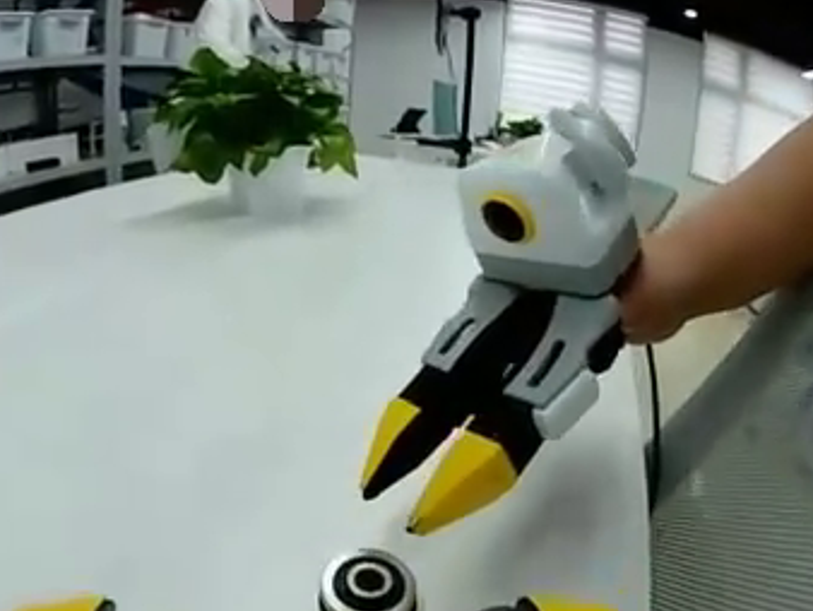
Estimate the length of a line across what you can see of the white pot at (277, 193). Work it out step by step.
Real size: about 13.4 cm
Edge pixels: (229, 182), (304, 182)
Size in pixels = 304 - 229 = 75 px
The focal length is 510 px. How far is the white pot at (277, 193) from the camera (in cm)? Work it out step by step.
Distance = focal length * real size / size in pixels = 510 * 13.4 / 75 = 91.1 cm
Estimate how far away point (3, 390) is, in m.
0.34
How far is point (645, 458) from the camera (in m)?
0.33
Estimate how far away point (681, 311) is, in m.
0.23
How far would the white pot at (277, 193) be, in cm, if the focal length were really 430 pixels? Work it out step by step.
Distance = focal length * real size / size in pixels = 430 * 13.4 / 75 = 76.8 cm
